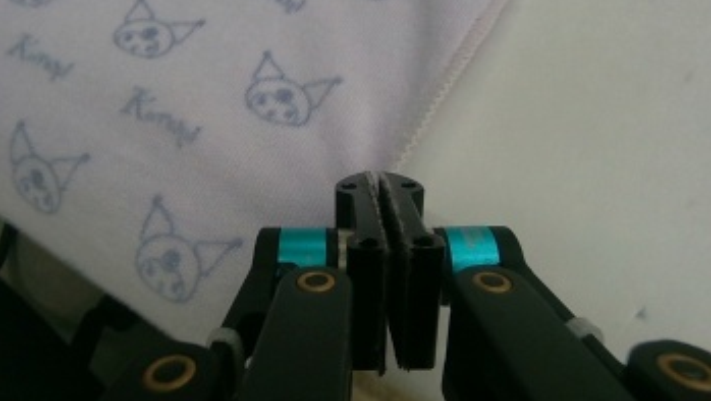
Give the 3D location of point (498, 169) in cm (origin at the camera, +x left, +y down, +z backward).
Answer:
(-4.0, -0.9, -12.8)

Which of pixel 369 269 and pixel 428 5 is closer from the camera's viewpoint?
pixel 369 269

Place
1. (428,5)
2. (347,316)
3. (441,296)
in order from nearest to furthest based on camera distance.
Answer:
1. (347,316)
2. (441,296)
3. (428,5)

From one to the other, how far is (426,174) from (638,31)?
0.088m

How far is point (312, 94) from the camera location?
13.5 cm

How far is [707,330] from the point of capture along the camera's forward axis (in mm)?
111

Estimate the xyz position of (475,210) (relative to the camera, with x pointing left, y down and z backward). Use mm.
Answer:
(-32, 3, -123)

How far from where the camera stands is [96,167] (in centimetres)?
12.6

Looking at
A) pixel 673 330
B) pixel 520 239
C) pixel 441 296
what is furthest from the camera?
pixel 520 239

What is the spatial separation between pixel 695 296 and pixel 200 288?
12.3cm

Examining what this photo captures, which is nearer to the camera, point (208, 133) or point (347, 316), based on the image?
point (347, 316)

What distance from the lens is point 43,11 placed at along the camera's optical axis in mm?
157

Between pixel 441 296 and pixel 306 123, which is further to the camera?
pixel 306 123

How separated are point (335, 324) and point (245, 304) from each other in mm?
19

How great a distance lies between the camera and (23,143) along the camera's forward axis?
127mm

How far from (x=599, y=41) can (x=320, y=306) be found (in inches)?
5.31

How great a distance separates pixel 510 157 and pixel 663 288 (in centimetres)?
4.9

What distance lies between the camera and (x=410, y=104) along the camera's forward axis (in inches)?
5.06

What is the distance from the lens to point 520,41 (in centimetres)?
14.6

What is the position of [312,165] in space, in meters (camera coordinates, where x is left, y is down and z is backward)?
(0.012, -0.010, -0.122)

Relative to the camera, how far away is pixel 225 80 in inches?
5.50

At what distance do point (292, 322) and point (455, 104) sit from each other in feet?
0.318

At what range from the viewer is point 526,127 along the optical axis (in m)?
0.133
